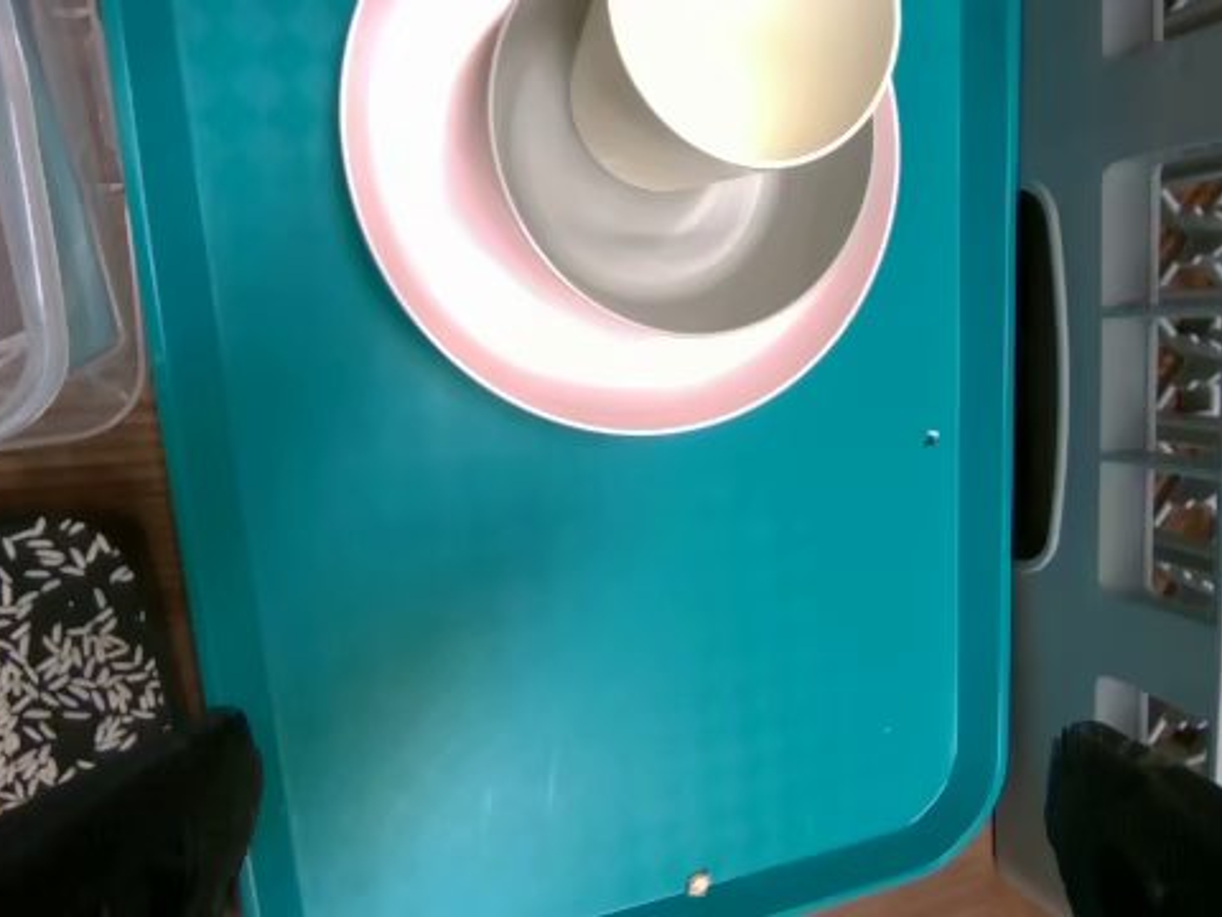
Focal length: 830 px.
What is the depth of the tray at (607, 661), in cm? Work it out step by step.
Actual size ≈ 30.1 cm
Edge pixels: (169, 458), (1009, 458)
Size in the image = 1009 − 169 = 840 px
Depth = focal length × actual size / size in the image = 830 × 30.1 / 840 = 29.7 cm
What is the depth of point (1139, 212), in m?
0.281
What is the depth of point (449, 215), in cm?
25.8
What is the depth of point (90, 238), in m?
0.230
